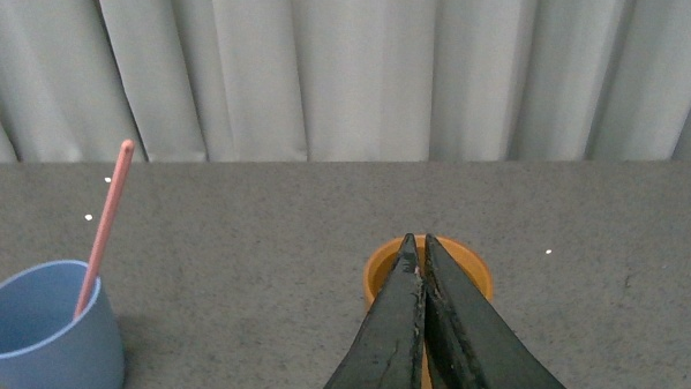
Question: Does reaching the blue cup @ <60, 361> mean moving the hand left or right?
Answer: From the hand's current position, the blue cup @ <60, 361> is to the left.

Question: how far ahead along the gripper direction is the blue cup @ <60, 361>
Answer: The forward distance from the fingertips along the gripper's axis to the blue cup @ <60, 361> is 0.107 meters.

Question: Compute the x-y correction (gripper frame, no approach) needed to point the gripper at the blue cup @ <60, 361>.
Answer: The sideways and vertical offset from the gripper's axis to the blue cup @ <60, 361> is 0.208 meters left and 0.200 meters down.

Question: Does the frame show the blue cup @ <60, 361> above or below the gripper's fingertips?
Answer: The blue cup @ <60, 361> appears below the gripper's fingertips in the frame.

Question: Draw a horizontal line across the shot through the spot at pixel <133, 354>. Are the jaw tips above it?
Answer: Yes.

